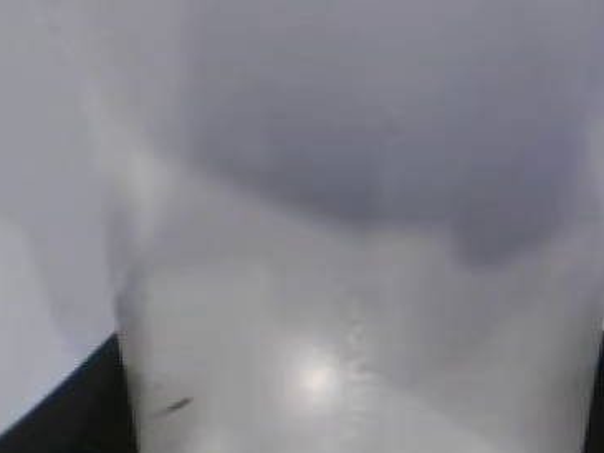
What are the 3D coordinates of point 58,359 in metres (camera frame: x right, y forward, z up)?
(-0.047, 0.163, -0.026)

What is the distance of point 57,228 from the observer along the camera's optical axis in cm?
15.0

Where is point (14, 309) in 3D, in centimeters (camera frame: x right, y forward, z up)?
(-5.3, 15.8, -1.5)

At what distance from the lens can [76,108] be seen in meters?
0.141

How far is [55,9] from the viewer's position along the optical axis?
0.133 meters

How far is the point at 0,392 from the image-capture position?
16.6 cm

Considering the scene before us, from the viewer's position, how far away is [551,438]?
0.366ft

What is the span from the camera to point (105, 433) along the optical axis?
94 mm

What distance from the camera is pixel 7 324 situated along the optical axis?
0.522ft

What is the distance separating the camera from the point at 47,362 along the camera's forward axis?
0.163 meters

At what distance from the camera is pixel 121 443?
100 millimetres
